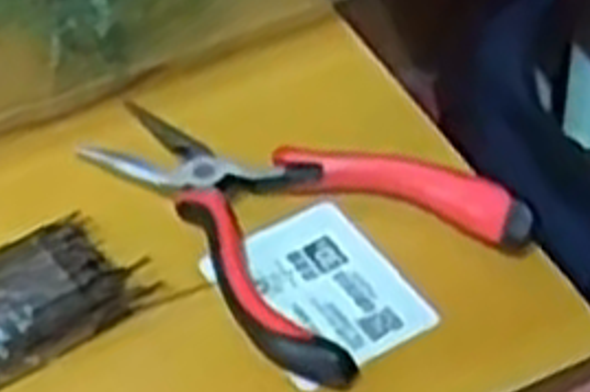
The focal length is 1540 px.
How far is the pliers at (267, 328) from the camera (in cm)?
47.0
